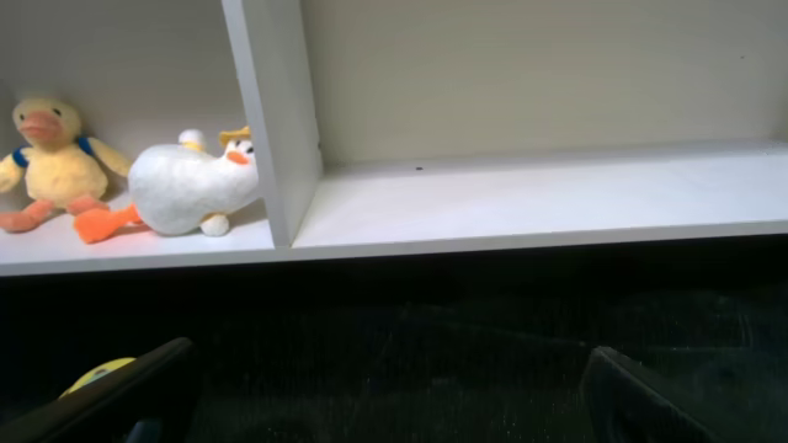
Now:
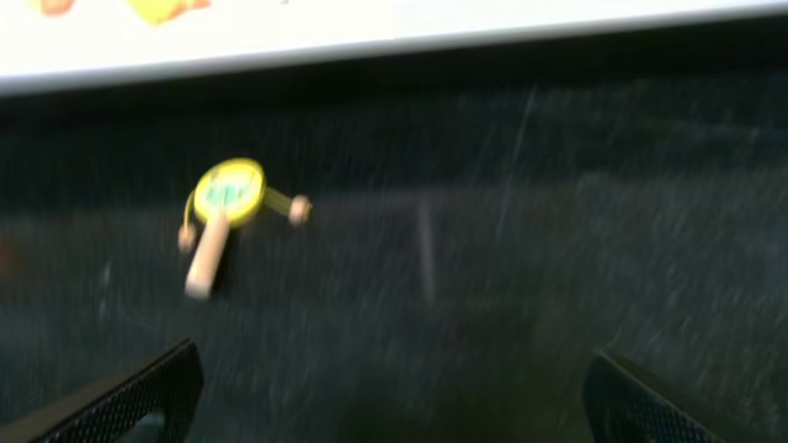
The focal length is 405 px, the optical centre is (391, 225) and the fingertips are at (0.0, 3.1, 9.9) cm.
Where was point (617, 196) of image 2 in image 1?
[459, 401]
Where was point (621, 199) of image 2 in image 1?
[462, 405]
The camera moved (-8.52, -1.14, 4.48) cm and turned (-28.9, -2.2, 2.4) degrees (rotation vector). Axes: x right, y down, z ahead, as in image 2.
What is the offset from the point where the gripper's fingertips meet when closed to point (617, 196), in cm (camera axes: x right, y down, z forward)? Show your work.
Match in image 1: (459, 401)
Lens distortion: small
Without the rotation = (459, 401) rotated by (28.9, 2.2, -2.4) degrees = (472, 184)
Disparity in x = 472 − 617 = -145 px
Pixels from centre = 472 − 391 = 81 px
Depth = (focal length × move right − pixels from centre × move ahead) ÷ disparity = (405 × (-8.52) − 81 × 4.48) ÷ (-145) = (-3450.6 − 362.88) ÷ (-145) = -3813.48 ÷ (-145) = 26.3 cm
Right of the camera = (x − centre x) × depth ÷ focal length = (617 − 391) × 26.3 ÷ 405 = 14.7 cm
Down from the camera = (y − centre y) × depth ÷ focal length = (196 − 225) × 26.3 ÷ 405 = -1.9 cm
From the fingertips = (right, down, depth) − fingertips = (14.7, -1.9, 26.3) − (0.0, 3.1, 9.9) = (14.7, -5.0, 16.4) cm
Between the fingers? no
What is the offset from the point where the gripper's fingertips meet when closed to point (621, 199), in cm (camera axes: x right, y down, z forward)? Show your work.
Match in image 1: (462, 405)
Lens distortion: small
Without the rotation = (462, 405) rotated by (28.9, 2.2, -2.4) degrees = (475, 187)
Disparity in x = 475 − 621 = -146 px
Pixels from centre = 475 − 391 = 84 px
Depth = (focal length × move right − pixels from centre × move ahead) ÷ disparity = (405 × (-8.52) − 84 × 4.48) ÷ (-146) = (-3450.6 − 376.32) ÷ (-146) = -3826.92 ÷ (-146) = 26.2 cm
Right of the camera = (x − centre x) × depth ÷ focal length = (621 − 391) × 26.2 ÷ 405 = 14.9 cm
Down from the camera = (y − centre y) × depth ÷ focal length = (199 − 225) × 26.2 ÷ 405 = -1.7 cm
From the fingertips = (right, down, depth) − fingertips = (14.9, -1.7, 26.2) − (0.0, 3.1, 9.9) = (14.9, -4.8, 16.3) cm
Between the fingers? no
